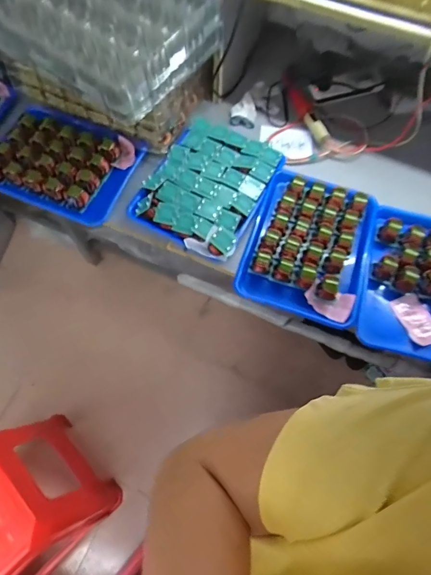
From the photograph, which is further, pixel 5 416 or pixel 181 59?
pixel 5 416

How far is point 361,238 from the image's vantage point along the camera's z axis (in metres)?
0.796

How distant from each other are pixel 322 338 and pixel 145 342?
745 mm

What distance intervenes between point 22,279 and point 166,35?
4.103 ft

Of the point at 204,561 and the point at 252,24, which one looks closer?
the point at 204,561

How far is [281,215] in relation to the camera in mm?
783

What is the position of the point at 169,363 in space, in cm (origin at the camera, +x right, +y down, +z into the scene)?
(-20.1, 32.8, 152.7)

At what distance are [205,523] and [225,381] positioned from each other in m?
1.251

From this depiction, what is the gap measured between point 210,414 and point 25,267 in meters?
1.045

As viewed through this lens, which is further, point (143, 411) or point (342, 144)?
point (143, 411)

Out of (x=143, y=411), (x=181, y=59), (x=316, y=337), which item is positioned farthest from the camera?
(x=143, y=411)

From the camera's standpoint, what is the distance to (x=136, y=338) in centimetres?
157.5

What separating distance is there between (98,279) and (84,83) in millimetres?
1038

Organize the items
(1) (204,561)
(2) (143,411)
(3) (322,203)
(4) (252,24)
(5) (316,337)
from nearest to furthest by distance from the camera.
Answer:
(1) (204,561) → (3) (322,203) → (4) (252,24) → (5) (316,337) → (2) (143,411)

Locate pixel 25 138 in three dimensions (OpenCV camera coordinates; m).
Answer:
(-0.446, -0.350, 0.830)

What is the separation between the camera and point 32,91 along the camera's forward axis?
0.863m

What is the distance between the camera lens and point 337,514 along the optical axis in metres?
0.189

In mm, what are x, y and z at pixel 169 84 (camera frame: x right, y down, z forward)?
(-95, -412, 719)

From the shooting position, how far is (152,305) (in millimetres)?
1559

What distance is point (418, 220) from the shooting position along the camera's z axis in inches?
29.89

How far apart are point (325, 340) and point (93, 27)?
1.116 meters

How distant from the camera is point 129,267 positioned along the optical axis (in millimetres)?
1559

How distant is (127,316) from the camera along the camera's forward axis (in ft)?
5.215
